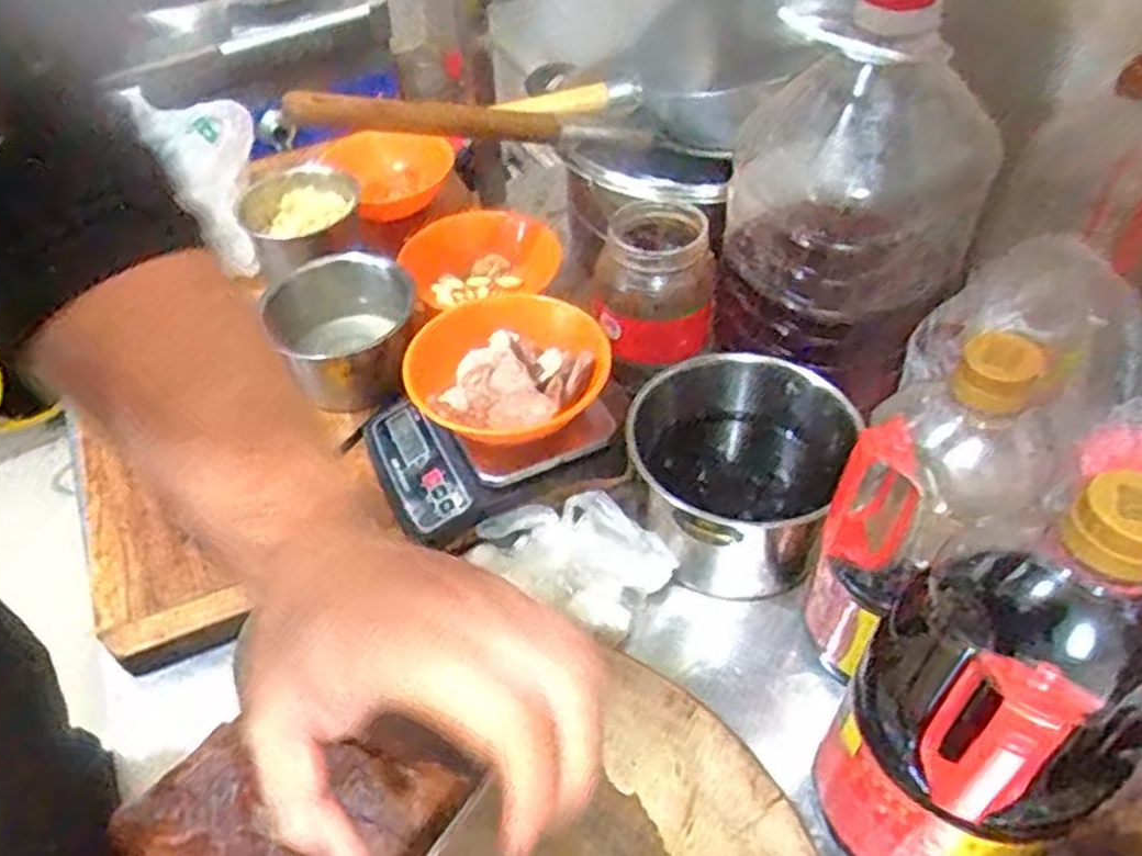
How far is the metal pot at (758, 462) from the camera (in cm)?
61.8
